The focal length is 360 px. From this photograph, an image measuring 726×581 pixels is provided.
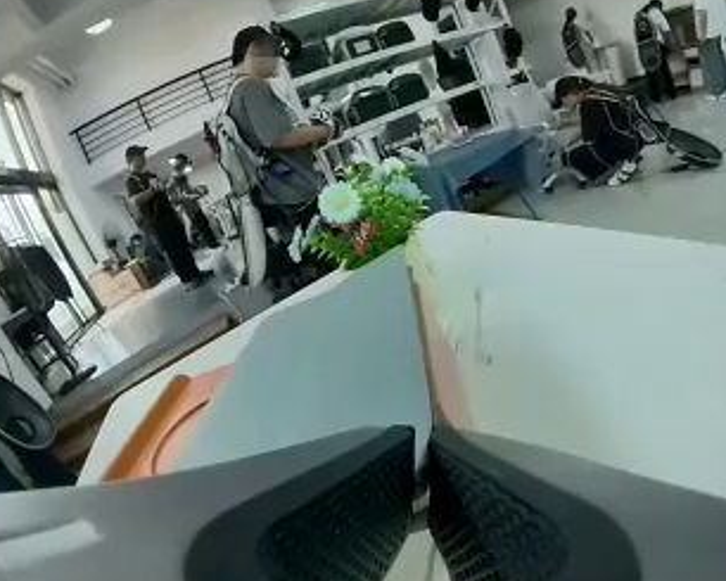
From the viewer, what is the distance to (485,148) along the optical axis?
5.992 feet

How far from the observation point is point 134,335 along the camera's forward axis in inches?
136.05

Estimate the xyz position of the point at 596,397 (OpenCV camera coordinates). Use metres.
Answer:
(0.144, 0.071, 0.193)

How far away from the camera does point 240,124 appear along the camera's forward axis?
1.650m

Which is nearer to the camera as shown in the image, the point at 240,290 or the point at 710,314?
the point at 710,314

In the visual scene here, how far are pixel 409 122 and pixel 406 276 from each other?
313.8 centimetres

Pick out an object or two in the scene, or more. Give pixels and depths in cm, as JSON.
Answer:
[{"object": "grey sheet", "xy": [297, 349], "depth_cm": 24.6}]

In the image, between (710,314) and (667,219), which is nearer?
(710,314)

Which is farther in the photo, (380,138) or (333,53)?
(380,138)

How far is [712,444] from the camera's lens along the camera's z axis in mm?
125

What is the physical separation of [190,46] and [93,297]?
5.183 m

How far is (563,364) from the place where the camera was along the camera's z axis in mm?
231

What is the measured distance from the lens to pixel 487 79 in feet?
9.416

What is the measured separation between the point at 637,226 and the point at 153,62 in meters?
8.517

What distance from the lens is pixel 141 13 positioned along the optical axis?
5.571 metres

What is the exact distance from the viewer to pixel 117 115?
20.841 ft

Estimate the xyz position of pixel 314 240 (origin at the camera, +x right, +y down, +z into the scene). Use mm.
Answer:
(-47, -47, 345)

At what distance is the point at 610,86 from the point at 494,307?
2.471m
